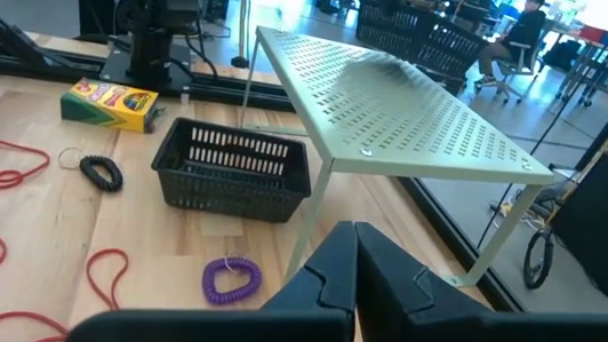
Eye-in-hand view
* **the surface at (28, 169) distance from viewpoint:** 384mm.
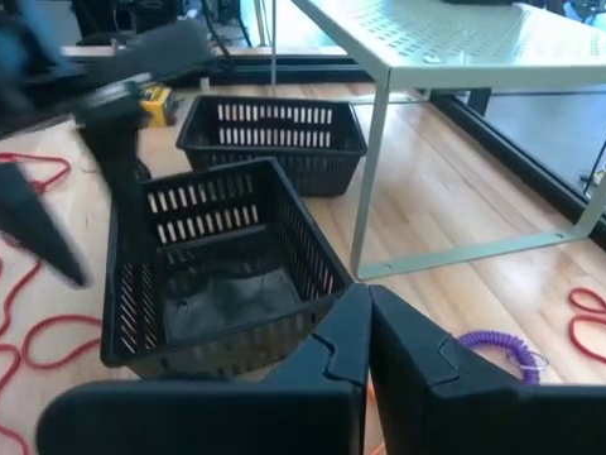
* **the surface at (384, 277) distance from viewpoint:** 301mm.
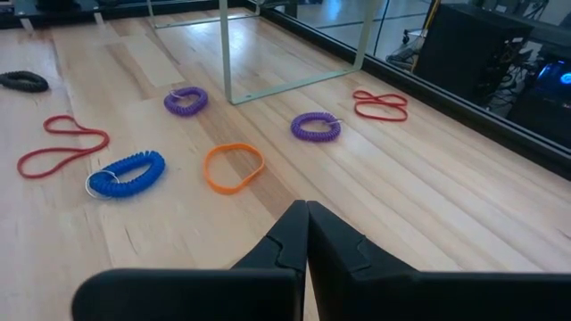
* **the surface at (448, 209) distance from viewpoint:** 245mm.
